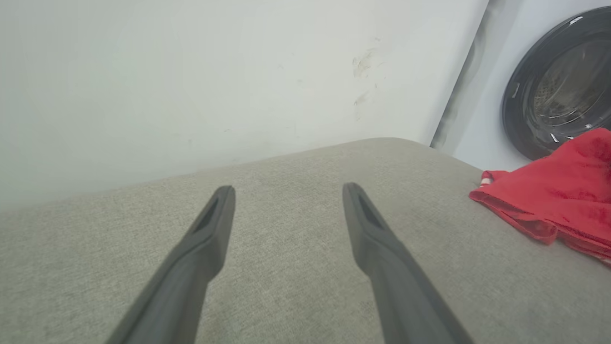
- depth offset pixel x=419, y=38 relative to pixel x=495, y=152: -23.0 cm.
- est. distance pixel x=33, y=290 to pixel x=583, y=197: 53.8 cm.
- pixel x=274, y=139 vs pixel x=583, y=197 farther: Pixel x=274, y=139.
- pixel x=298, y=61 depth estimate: 54.5 cm.
